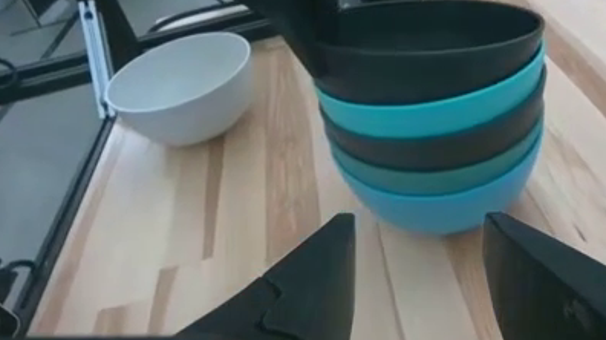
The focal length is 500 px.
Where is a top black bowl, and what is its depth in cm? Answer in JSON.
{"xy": [426, 37], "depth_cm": 35.2}
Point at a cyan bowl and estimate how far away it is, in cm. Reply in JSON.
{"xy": [433, 118], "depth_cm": 26.6}
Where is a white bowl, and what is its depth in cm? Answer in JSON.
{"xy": [175, 88], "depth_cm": 56.5}
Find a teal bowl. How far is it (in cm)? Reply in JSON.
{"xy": [412, 183], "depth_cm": 29.1}
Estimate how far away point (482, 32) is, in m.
0.340
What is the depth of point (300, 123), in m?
0.519
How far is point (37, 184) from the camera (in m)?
1.987
